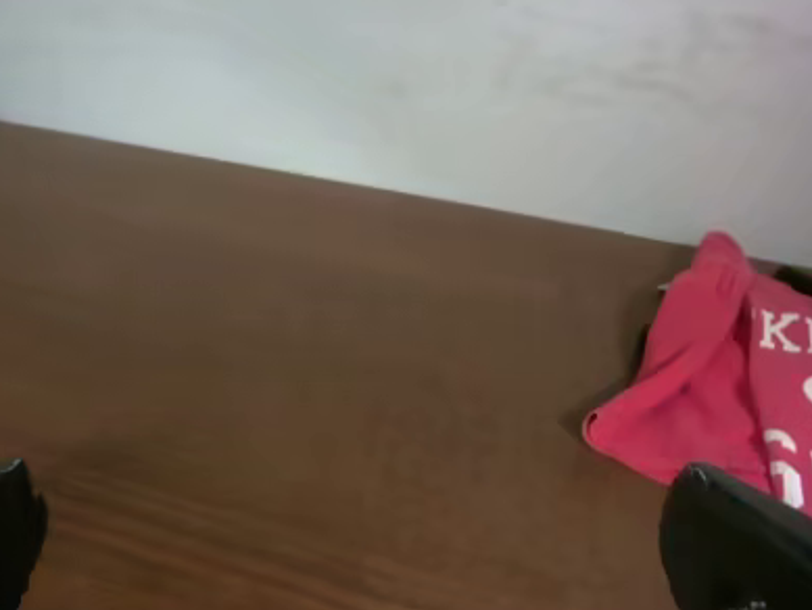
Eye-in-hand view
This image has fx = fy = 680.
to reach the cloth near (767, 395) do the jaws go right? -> Yes.
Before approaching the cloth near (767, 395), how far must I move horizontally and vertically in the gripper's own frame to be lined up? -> The alignment correction needed for the cloth near (767, 395) in gripper coordinates is 8.7 in right and 5.9 in down.
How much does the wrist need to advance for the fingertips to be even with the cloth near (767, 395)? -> Along the tool axis, the cloth near (767, 395) sits beyond the tool tip by 8.8 in.
